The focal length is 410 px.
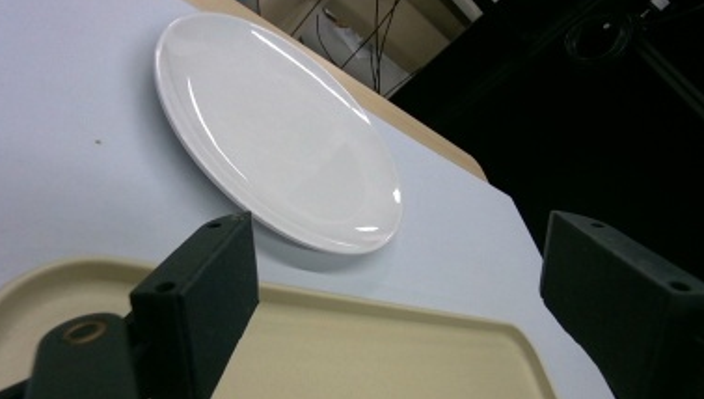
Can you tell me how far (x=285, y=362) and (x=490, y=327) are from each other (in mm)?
208

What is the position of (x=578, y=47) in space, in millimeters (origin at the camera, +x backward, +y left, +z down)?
(-1138, -651, -436)

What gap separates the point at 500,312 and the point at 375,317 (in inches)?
7.40

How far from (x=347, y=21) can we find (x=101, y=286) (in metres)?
1.407

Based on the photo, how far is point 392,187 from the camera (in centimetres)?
34.0

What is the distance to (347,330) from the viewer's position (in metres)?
0.238

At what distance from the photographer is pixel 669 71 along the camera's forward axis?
1027 millimetres

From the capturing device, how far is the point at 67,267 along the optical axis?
148mm

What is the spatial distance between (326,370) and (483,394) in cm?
15.0

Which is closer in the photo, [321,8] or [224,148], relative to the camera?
[224,148]

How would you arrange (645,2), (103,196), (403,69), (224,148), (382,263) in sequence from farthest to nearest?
1. (403,69)
2. (645,2)
3. (382,263)
4. (224,148)
5. (103,196)

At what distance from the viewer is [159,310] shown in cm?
6.5

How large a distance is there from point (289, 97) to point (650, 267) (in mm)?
307

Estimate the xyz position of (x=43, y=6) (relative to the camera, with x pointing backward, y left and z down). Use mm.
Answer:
(-220, 162, -101)

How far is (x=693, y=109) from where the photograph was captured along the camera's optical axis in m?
0.990

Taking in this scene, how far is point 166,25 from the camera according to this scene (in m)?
0.283

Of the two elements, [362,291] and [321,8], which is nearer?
[362,291]

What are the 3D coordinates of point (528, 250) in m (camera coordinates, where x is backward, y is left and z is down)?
(-0.541, -0.241, 0.070)

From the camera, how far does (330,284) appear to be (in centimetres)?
25.3

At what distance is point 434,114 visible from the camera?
4.577 feet

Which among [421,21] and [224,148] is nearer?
[224,148]

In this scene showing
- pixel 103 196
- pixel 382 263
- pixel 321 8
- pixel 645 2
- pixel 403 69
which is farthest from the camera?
pixel 403 69

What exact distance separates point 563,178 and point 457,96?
0.430m
